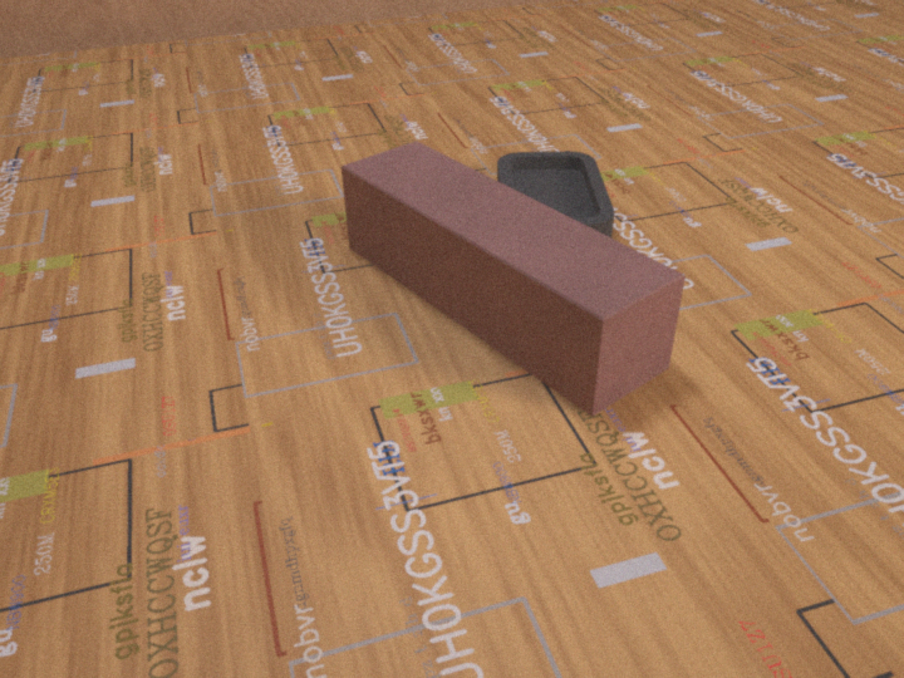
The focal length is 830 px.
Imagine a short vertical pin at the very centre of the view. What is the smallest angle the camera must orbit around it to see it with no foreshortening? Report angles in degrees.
37 degrees

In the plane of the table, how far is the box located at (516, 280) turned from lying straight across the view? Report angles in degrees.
51 degrees

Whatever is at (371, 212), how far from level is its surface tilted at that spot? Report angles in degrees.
90 degrees

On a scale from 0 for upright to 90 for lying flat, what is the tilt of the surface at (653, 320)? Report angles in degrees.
0 degrees

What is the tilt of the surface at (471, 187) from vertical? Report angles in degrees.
90 degrees

